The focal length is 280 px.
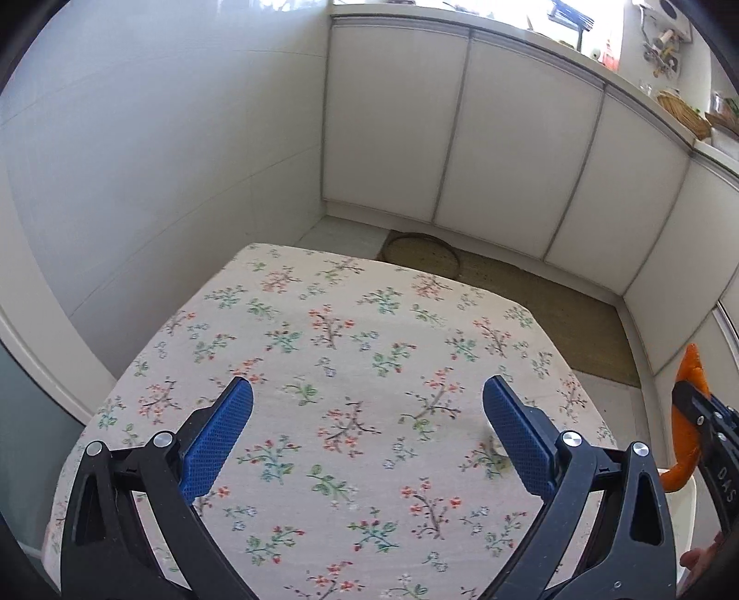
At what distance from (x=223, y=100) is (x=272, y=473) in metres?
0.589

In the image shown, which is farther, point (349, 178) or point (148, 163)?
point (349, 178)

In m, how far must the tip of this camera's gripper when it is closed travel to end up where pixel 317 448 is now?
0.142

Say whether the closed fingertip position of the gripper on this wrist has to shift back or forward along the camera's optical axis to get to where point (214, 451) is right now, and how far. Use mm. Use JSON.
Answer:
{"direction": "back", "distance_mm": 59}

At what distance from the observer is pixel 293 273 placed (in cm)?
37.6

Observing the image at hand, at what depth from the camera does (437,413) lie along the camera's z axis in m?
0.255

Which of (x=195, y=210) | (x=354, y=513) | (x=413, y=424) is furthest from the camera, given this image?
(x=195, y=210)

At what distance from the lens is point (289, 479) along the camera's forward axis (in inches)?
7.91

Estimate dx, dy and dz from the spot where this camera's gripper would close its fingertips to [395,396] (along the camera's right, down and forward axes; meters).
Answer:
(0.025, 0.057, 0.134)

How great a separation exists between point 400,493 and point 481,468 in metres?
0.080

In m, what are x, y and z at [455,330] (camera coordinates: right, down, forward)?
(0.102, 0.034, 0.326)

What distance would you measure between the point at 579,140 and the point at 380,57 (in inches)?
23.70

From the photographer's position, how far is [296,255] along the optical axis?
405 mm

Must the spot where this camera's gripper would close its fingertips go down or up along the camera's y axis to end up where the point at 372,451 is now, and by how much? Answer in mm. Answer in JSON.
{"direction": "down", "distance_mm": 98}

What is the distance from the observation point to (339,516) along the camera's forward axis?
0.183 m

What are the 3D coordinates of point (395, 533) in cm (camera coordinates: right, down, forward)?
(2.1, 19.0, 17.5)

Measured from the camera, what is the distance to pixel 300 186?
80.4 centimetres

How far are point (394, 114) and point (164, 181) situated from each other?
0.627 meters

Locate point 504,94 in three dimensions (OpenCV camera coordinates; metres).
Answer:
(0.357, -0.550, 0.543)

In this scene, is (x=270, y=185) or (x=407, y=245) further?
(x=407, y=245)

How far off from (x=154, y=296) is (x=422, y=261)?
73.2 centimetres

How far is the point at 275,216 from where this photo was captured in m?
0.730

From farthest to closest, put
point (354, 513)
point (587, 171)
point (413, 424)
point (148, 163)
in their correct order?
point (587, 171)
point (148, 163)
point (413, 424)
point (354, 513)

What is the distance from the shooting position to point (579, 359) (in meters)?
0.648

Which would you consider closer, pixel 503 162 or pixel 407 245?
pixel 503 162

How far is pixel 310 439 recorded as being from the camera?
23.0 centimetres

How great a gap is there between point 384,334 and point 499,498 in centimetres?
21.2
